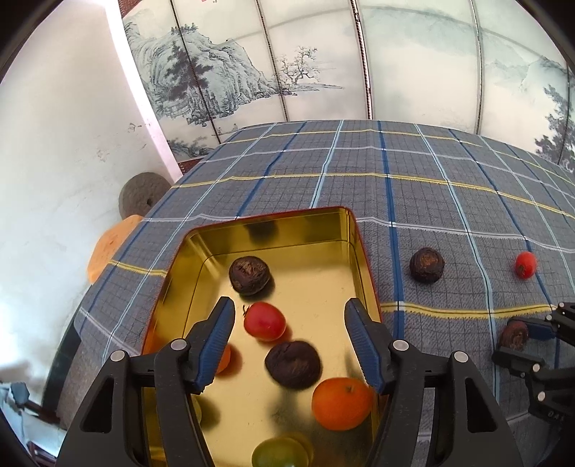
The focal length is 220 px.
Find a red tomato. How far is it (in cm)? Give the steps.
Location: (265, 321)
Opposite edges: (246, 311), (283, 333)
Apparent size = sqrt((283 - 246)^2 + (333 - 311)^2) = 43 px
True size ≈ 3.4 cm
Depth = focal length * true size / apparent size = 220 * 3.4 / 43 = 17.4 cm
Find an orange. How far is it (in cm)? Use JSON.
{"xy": [341, 402], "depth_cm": 10.7}
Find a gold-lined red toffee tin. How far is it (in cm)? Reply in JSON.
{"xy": [359, 251], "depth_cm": 17.4}
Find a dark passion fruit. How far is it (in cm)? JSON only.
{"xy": [293, 364], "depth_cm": 13.3}
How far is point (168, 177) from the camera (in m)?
1.58
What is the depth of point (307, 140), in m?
0.46
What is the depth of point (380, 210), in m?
0.26
